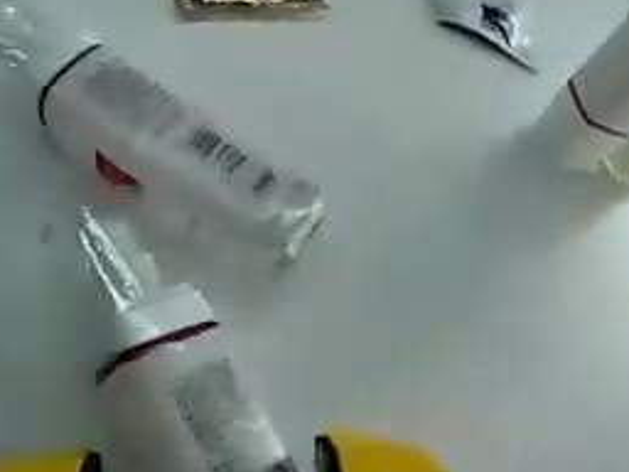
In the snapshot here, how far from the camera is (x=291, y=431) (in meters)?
0.138

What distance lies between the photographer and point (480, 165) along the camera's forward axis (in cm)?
19.9

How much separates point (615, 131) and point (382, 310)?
125mm

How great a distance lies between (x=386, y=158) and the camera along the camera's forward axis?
0.607 feet

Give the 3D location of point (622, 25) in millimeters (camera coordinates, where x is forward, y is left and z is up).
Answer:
(157, -120, 73)

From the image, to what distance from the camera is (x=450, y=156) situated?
196 mm

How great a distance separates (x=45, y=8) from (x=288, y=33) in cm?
9.8

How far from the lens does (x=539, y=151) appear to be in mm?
215

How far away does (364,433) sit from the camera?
0.472 feet

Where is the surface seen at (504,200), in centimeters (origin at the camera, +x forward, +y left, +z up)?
(19.6, -7.6, 1.3)

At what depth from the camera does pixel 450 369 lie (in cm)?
16.0

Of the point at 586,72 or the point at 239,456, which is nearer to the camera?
the point at 239,456

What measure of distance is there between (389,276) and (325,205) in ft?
0.102

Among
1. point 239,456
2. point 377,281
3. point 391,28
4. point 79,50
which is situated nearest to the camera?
point 239,456

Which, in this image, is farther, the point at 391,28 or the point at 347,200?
the point at 391,28

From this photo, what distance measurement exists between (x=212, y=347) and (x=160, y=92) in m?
0.073

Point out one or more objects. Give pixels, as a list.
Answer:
- clear bottle (205,438)

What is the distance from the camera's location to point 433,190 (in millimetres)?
186
